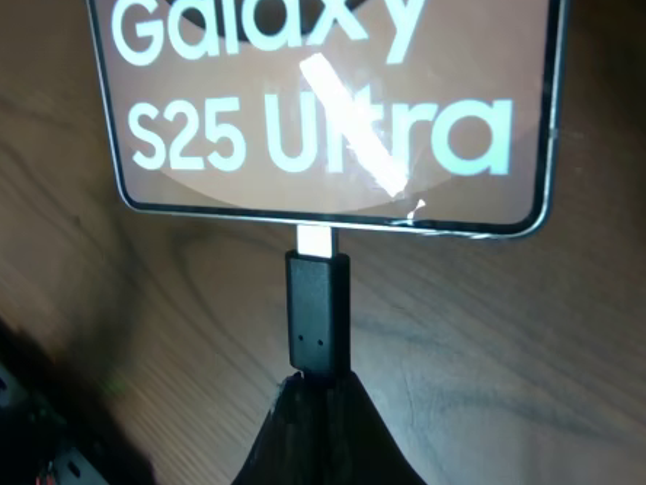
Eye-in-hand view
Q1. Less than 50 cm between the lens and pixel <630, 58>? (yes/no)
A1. yes

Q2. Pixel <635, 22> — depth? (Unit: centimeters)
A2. about 23.9 cm

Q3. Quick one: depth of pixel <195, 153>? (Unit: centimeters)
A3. about 8.1 cm

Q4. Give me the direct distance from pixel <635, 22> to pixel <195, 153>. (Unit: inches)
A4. about 10.1 in

